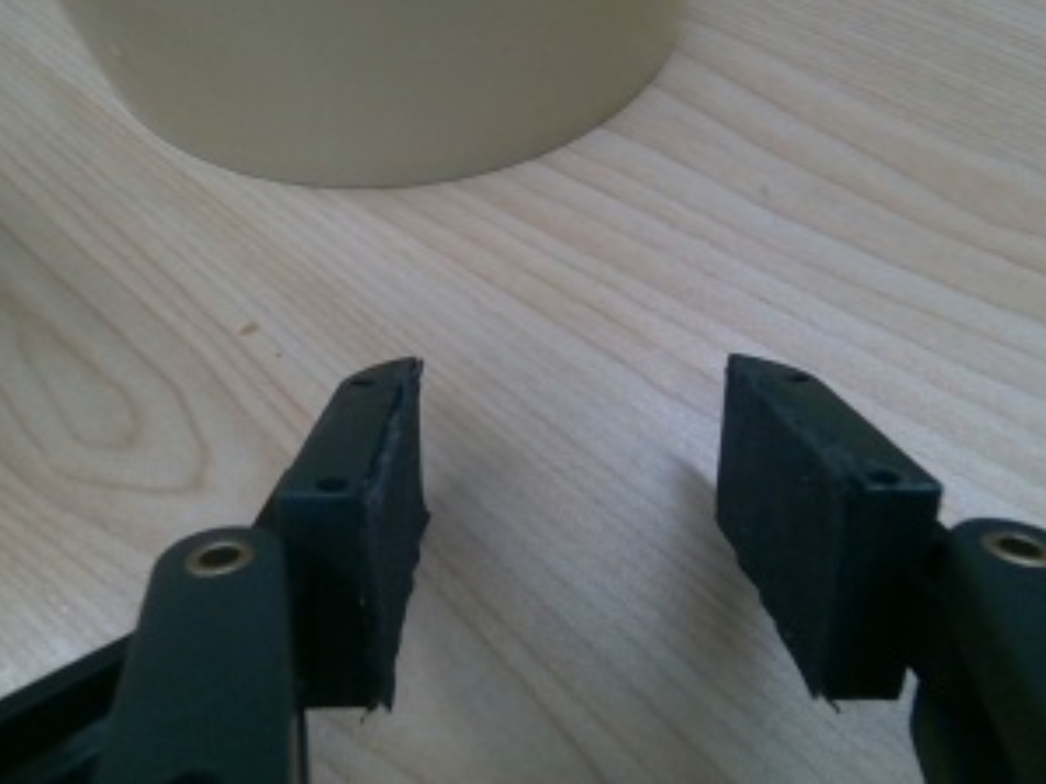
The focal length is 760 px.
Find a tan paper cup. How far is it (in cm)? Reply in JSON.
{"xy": [337, 64], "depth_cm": 11.9}
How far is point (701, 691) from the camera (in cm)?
9.7
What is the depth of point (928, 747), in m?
0.067
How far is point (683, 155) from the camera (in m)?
0.147
